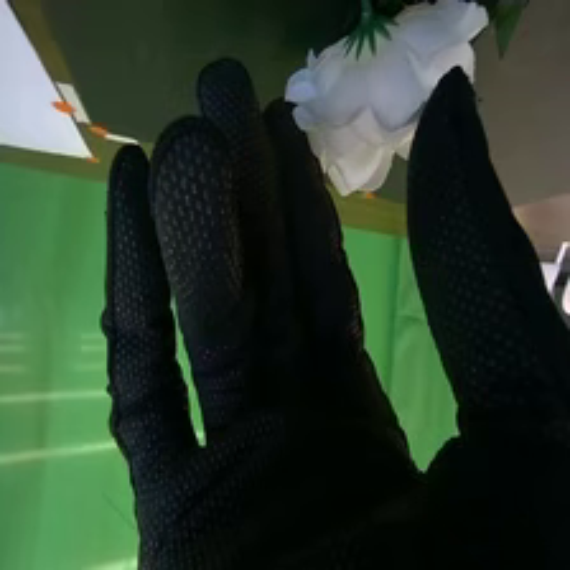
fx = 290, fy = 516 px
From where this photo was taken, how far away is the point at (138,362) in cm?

9 cm

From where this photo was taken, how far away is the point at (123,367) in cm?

9 cm

